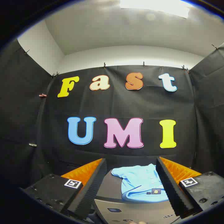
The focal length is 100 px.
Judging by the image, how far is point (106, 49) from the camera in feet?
6.315

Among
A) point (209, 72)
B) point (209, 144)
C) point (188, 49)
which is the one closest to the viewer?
point (209, 144)

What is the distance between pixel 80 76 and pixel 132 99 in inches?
31.69

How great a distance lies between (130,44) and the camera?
73.22 inches

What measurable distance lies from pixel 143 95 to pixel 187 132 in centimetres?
62.8

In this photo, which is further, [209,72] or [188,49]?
[188,49]

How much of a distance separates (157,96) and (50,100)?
4.419 feet

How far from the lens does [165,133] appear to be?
2.691ft

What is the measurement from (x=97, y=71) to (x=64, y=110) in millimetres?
685

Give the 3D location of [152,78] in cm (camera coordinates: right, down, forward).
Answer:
(43.8, -43.9, 103.4)

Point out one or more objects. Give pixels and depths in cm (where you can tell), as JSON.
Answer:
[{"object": "light blue garment", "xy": [138, 184], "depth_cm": 29.0}, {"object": "washing machine", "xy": [112, 186], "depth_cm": 32.1}, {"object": "bright ceiling light", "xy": [155, 6]}]

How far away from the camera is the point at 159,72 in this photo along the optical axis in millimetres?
1053

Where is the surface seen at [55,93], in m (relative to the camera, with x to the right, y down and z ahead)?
(-0.785, -0.296, 1.233)

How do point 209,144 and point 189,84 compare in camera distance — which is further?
point 189,84

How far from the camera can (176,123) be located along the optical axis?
0.830m

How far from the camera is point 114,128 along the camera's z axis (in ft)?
3.047

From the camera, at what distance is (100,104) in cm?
103.9

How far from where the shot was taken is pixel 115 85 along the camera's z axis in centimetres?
108.9
